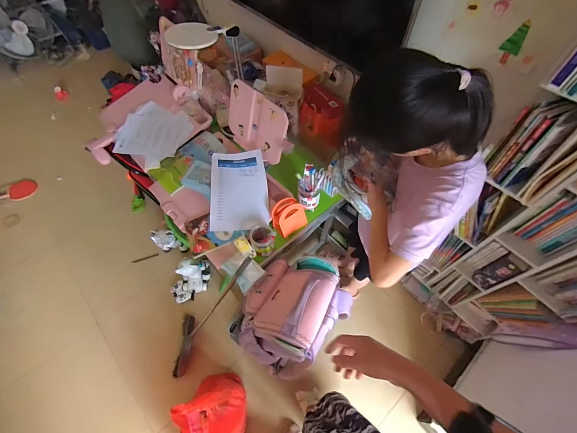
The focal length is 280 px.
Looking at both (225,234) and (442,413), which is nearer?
(442,413)

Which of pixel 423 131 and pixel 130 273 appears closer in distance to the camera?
pixel 423 131

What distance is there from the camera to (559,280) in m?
0.84

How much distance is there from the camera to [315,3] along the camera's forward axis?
4.906 ft

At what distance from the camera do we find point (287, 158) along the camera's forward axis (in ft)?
4.40

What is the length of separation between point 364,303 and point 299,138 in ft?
3.01

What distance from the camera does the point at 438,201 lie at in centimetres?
53.7

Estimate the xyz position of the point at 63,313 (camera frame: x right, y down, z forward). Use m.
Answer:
(-1.219, 0.524, 1.501)

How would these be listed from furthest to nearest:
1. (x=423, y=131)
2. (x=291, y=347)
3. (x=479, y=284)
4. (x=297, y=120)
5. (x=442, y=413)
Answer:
(x=297, y=120)
(x=479, y=284)
(x=291, y=347)
(x=423, y=131)
(x=442, y=413)

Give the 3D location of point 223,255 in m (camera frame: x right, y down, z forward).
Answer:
(-0.229, 0.136, 0.970)

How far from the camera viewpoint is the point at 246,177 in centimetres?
104.0

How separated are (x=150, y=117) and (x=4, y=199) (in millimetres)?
1276

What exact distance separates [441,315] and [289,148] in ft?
3.65

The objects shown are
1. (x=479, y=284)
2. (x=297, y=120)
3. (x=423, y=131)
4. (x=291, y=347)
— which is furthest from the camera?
(x=297, y=120)

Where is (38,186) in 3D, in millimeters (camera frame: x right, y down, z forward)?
(-1691, -200, 1873)

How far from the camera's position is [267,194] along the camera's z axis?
3.349 feet

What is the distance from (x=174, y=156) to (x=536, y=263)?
136.0cm

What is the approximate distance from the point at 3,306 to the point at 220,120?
58.88 inches

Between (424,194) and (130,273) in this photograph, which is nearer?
(424,194)

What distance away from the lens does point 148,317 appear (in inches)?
56.42

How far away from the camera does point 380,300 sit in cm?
145.6

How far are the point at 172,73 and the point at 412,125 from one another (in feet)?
3.92

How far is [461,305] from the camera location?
122.1cm
